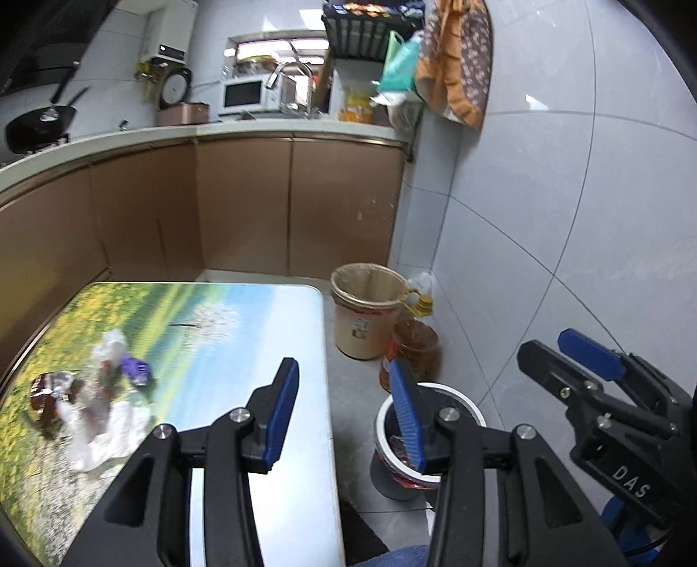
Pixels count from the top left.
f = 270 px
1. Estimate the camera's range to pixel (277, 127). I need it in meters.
0.896
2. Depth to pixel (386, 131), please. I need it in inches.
35.4
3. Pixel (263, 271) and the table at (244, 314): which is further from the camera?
pixel (263, 271)
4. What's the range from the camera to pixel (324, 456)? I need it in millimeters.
241
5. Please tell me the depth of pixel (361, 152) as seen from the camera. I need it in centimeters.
95.8
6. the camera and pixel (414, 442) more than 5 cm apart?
yes
